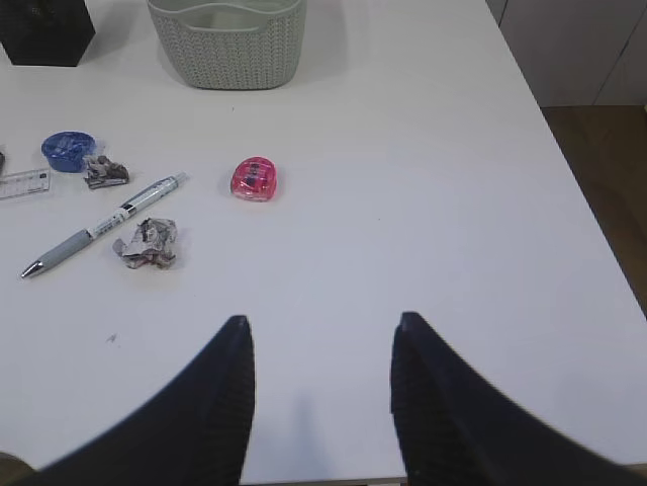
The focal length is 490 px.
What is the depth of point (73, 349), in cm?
34.6
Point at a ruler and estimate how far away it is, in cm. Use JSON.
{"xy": [16, 184], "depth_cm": 43.0}
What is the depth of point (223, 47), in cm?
47.6
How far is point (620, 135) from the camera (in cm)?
152.1
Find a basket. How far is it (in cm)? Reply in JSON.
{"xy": [241, 45], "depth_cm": 47.4}
